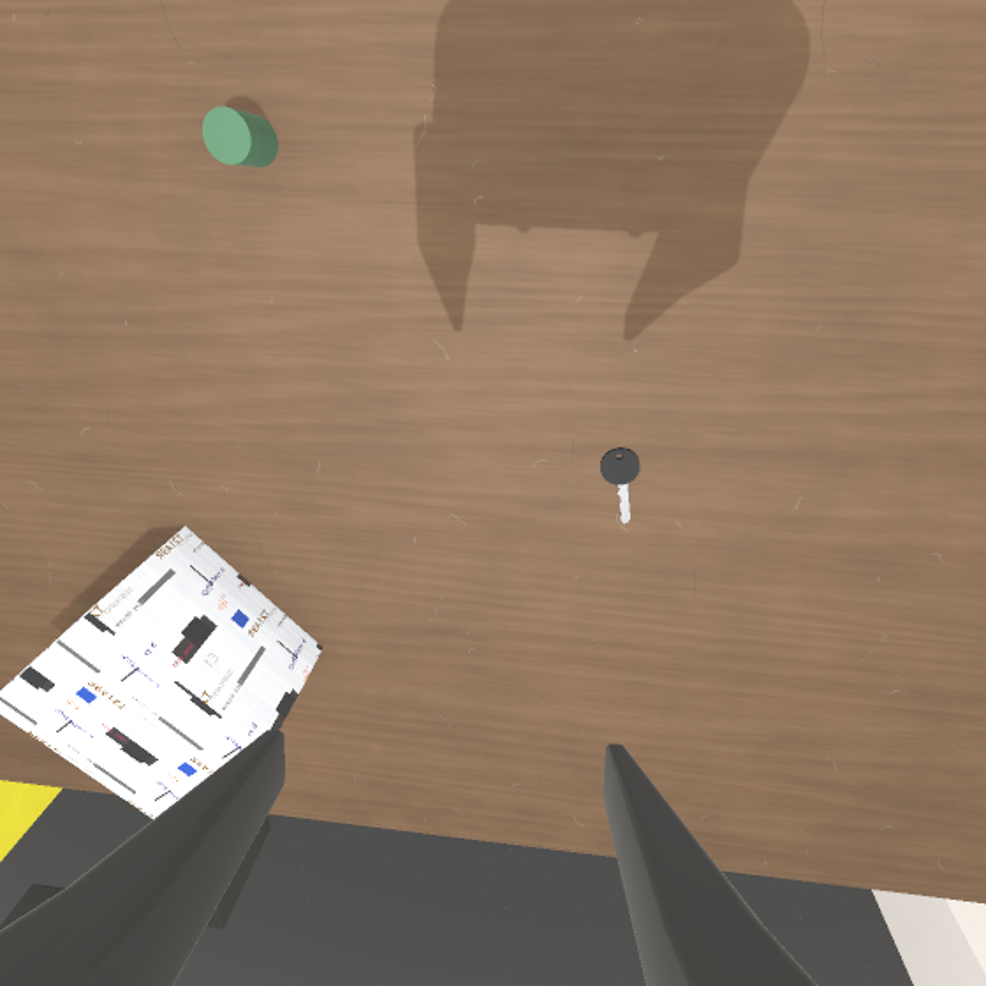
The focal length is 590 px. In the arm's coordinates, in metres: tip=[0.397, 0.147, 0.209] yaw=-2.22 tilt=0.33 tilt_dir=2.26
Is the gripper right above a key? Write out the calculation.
Key: pixel (620, 474)
Going straight down, the gripper lands at: (524, 384)
Gap right in the image ≈ 0.061 m
Gap up in the image ≈ -0.053 m
Image right, in the arm's axes = (cos(yaw), sin(yaw)) = (cos(-2.22), sin(-2.22)) = (-0.605, -0.797)
Image up, in the arm's axes = (-sin(yaw), cos(yaw)) = (0.797, -0.605)
Move = gap right × image right + gap up × image up = 0.061 × (-0.605, -0.797) + (-0.053) × (0.797, -0.605) = (-0.079, -0.017) m
Goal = tip + move = (0.397, 0.147) + (-0.079, -0.017) = (0.318, 0.130) m
Length of the move = √((-0.079)² + (-0.017)²) = 0.081 m
Lined up (within 0.02 m)? 0.081 ≥ 0.02, so no
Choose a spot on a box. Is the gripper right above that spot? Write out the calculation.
Box: pixel (164, 676)
Going straight down, the gripper lands at: (524, 384)
Gap right in the image ≈ -0.203 m
Gap up in the image ≈ -0.163 m
Image right, in the arm's axes = (cos(yaw), sin(yaw)) = (cos(-2.22), sin(-2.22)) = (-0.605, -0.797)
Image up, in the arm's axes = (-sin(yaw), cos(yaw)) = (0.797, -0.605)
Move = gap right × image right + gap up × image up = -0.203 × (-0.605, -0.797) + (-0.163) × (0.797, -0.605) = (-0.007, 0.260) m
Goal = tip + move = (0.397, 0.147) + (-0.007, 0.260) = (0.390, 0.407) m
Length of the move = √((-0.007)² + 0.260²) = 0.260 m
Lined up (within 0.02 m)? 0.260 ≥ 0.02, so no
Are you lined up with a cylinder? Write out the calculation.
Cylinder: pixel (240, 138)
Going straight down, the gripper lands at: (524, 384)
Gap right in the image ≈ -0.138 m
Gap up in the image ≈ 0.120 m
Image right, in the arm's axes = (cos(yaw), sin(yaw)) = (cos(-2.22), sin(-2.22)) = (-0.605, -0.797)
Image up, in the arm's axes = (-sin(yaw), cos(yaw)) = (0.797, -0.605)
Move = gap right × image right + gap up × image up = -0.138 × (-0.605, -0.797) + 0.120 × (0.797, -0.605) = (0.179, 0.037) m
Goal = tip + move = (0.397, 0.147) + (0.179, 0.037) = (0.576, 0.184) m
Length of the move = √(0.179² + 0.037²) = 0.183 m
Lined up (within 0.02 m)? 0.183 ≥ 0.02, so no
